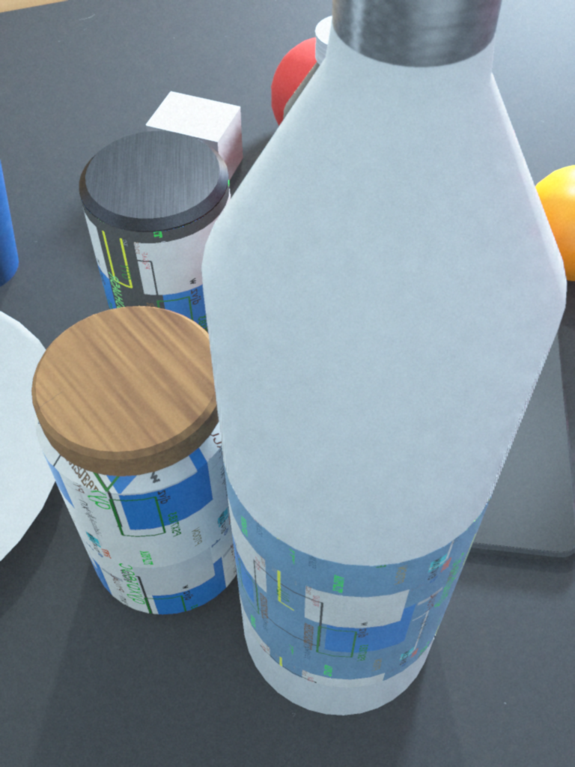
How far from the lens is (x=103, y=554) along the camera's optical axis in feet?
1.131

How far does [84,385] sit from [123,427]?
0.024 meters

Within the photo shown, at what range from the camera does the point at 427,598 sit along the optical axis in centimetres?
27.4

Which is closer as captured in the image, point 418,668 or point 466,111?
point 466,111

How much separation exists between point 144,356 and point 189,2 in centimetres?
51.6

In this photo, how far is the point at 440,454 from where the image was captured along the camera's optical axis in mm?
194

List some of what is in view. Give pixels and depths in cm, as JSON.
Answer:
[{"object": "jar", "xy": [139, 454], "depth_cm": 28.1}]

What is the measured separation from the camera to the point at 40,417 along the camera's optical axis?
290mm

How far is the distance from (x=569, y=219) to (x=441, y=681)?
263mm

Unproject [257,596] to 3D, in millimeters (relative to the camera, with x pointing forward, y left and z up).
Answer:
(299, 11, -76)

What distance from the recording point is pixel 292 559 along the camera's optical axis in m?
0.249

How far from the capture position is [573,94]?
63.3cm

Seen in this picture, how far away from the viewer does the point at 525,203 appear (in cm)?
17.4

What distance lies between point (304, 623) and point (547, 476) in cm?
19.2

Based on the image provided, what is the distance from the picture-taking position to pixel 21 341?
462 mm

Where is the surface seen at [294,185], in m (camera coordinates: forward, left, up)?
(0.167, -0.001, 0.040)

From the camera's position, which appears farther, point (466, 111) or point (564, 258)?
point (564, 258)
